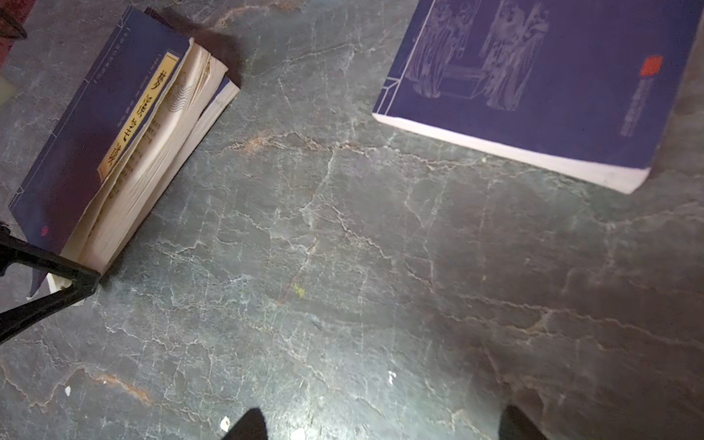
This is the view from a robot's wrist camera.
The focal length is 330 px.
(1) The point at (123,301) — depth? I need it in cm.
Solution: roughly 25.0 cm
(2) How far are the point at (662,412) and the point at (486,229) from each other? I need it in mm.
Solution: roughly 96 mm
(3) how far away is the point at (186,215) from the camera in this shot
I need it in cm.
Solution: roughly 24.6 cm
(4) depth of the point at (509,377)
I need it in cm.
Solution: roughly 13.7 cm
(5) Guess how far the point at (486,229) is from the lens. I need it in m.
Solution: roughly 0.158 m
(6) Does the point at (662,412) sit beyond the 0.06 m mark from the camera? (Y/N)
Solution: Y
